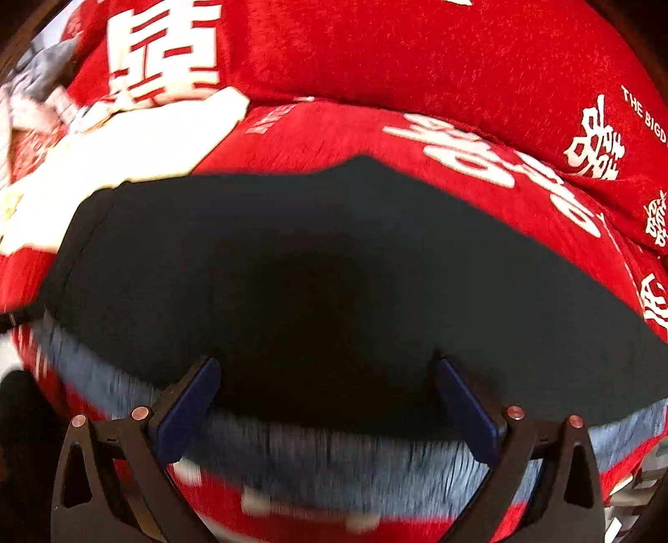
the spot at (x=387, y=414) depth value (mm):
100
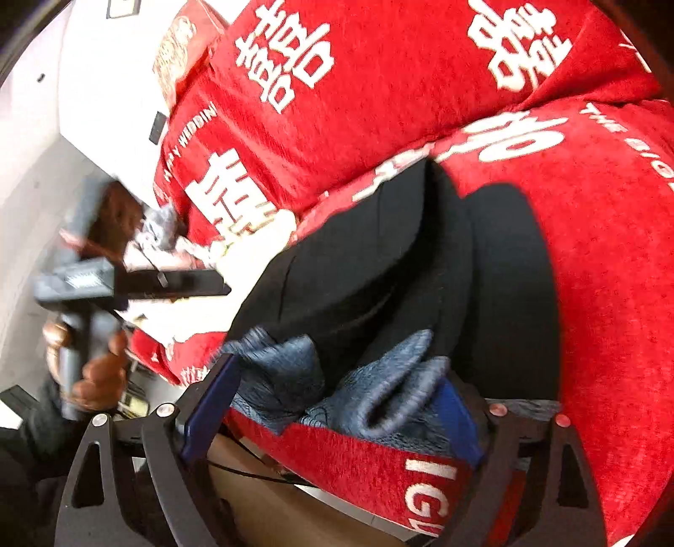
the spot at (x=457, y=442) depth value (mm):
67
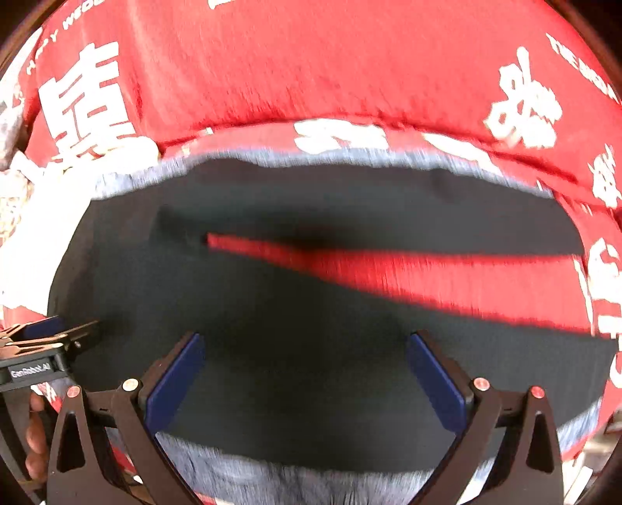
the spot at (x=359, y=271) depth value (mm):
170
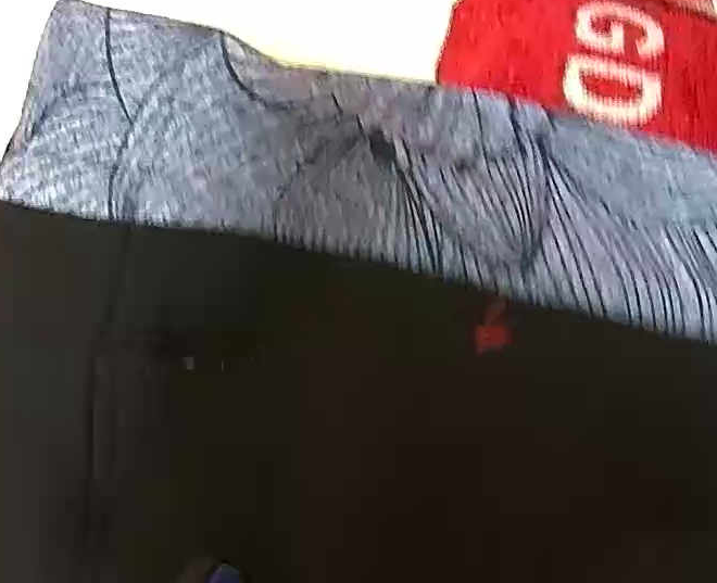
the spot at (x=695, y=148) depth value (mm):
193
